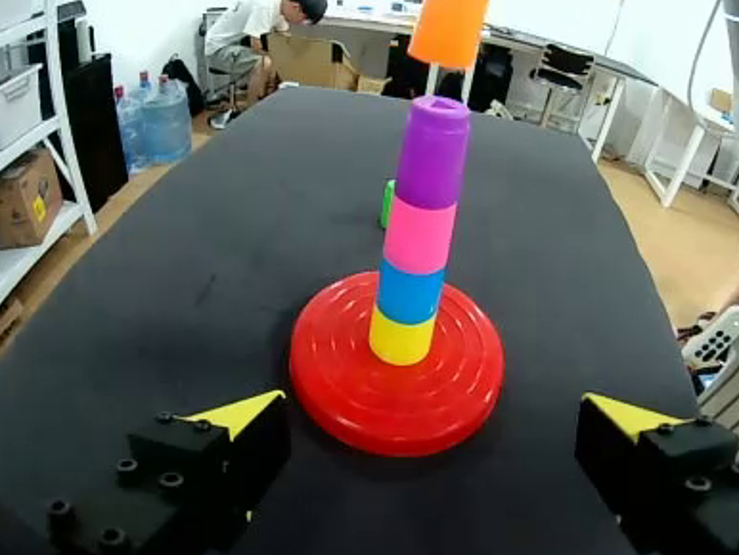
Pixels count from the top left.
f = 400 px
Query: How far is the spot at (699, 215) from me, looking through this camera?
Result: 6.9 ft
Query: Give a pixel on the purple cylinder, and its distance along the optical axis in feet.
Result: (433, 154), 0.6 ft
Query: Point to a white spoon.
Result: can't see any white spoon
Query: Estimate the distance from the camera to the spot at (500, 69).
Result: 7.5 ft
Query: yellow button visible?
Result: no
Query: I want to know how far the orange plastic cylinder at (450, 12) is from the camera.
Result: 0.5 ft
